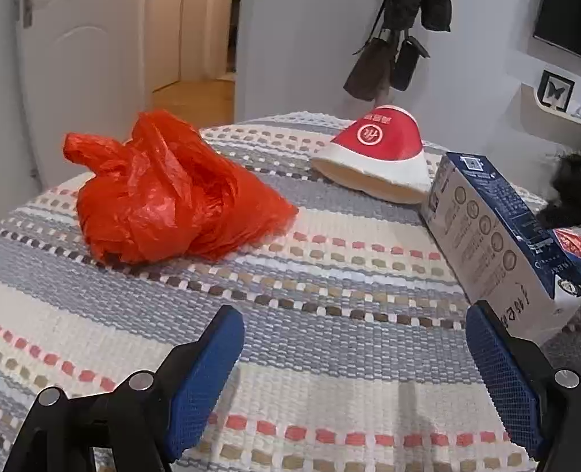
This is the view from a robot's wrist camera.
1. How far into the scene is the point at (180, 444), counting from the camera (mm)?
about 70 mm
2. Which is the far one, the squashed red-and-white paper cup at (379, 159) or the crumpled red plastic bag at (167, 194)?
the squashed red-and-white paper cup
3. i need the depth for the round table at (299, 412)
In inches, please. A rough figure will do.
about 6 in
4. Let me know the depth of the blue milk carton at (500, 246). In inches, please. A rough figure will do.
about 7 in
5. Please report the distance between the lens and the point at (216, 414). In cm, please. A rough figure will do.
about 15 cm
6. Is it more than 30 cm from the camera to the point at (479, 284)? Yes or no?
no
